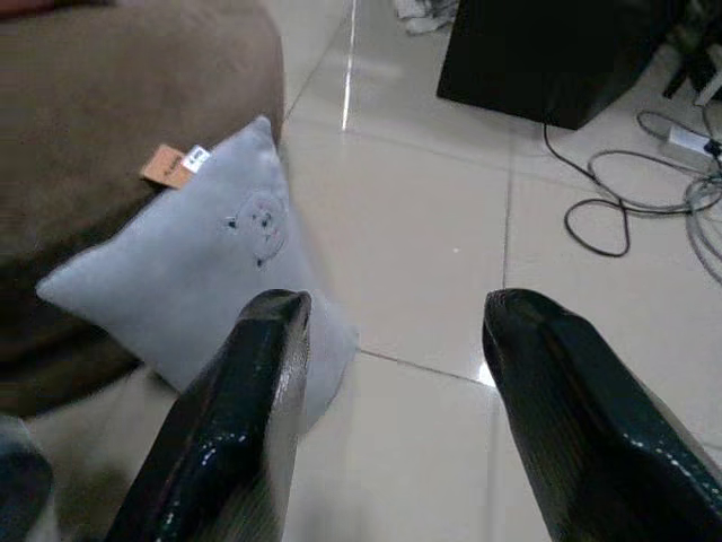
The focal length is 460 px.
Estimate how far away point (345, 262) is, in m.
0.863
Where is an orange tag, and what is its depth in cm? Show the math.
Location: (164, 169)
Edge pixels: (161, 183), (178, 150)
Size in pixels = sqrt((178 - 161)^2 + (183 - 150)^2) = 37 px
True size: about 4.0 cm
Distance from the camera = focal length * true size / size in pixels = 460 * 4.0 / 37 = 49.7 cm
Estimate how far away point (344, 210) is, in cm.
93.4
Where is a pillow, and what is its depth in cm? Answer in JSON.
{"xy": [169, 285], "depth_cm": 43.0}
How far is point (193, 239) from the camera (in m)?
0.437
